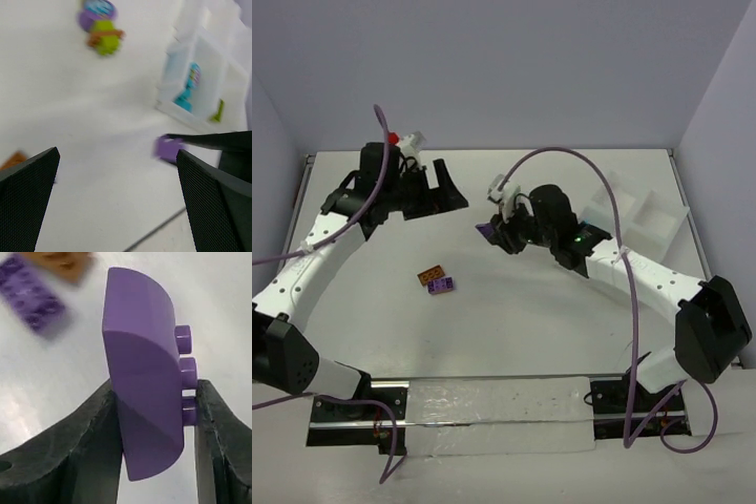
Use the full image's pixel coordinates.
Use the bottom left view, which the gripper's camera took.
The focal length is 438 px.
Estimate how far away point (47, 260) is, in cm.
34.3
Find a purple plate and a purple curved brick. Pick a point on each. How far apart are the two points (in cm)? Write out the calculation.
Purple plate: at (24, 290), depth ≈ 32.2 cm
Purple curved brick: at (141, 367), depth ≈ 11.9 cm
Gap across the image ≈ 11.0 cm
Depth gap = 32.2 − 11.9 = 20.3 cm
Total distance = √(gap across the image² + depth gap²) = √(11.0² + 20.3²) = 23.1 cm
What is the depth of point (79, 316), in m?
0.336
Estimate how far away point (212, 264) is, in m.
0.347
